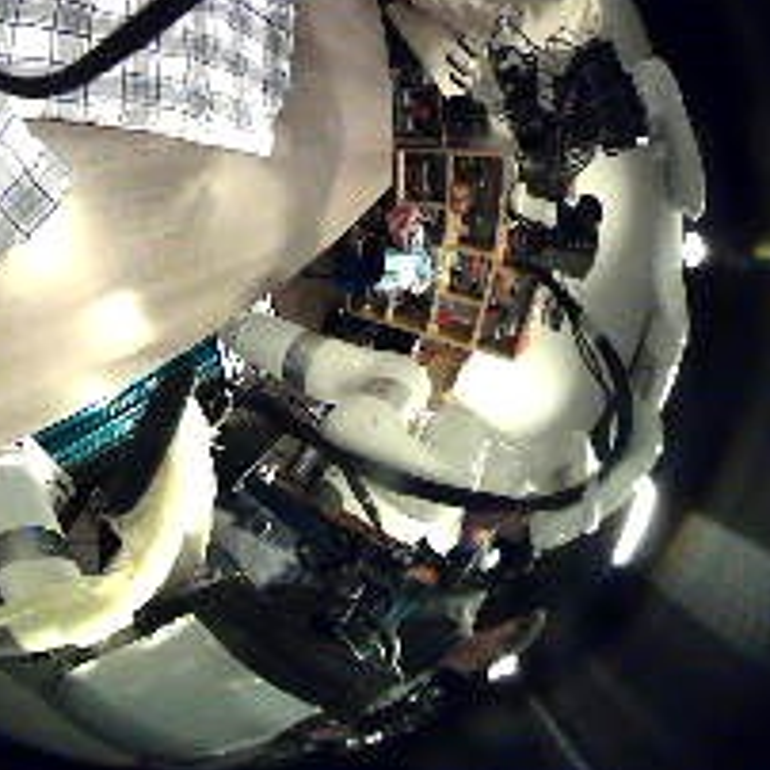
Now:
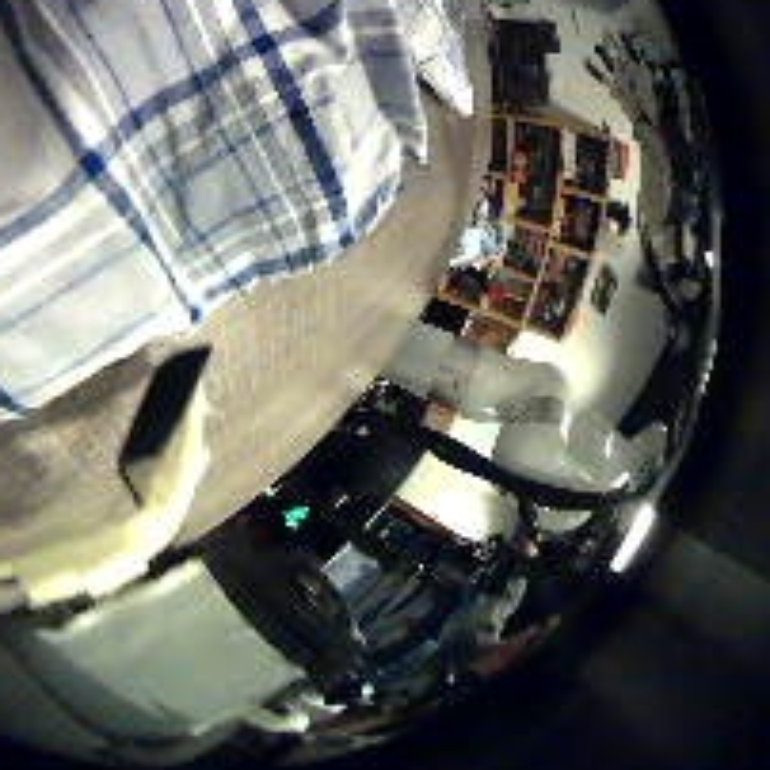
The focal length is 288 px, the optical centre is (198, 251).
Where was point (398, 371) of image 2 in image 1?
[255, 355]
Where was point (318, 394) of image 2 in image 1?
[122, 323]
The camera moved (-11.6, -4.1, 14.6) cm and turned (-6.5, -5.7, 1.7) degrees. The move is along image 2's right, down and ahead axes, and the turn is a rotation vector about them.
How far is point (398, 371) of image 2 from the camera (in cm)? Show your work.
Same point in image 1: (255, 355)
Lens distortion: too large to triangulate
Depth by eye ≈ 30.9 cm
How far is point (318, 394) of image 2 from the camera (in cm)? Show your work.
Same point in image 1: (122, 323)
Lens distortion: too large to triangulate
Depth by eye ≈ 14.9 cm
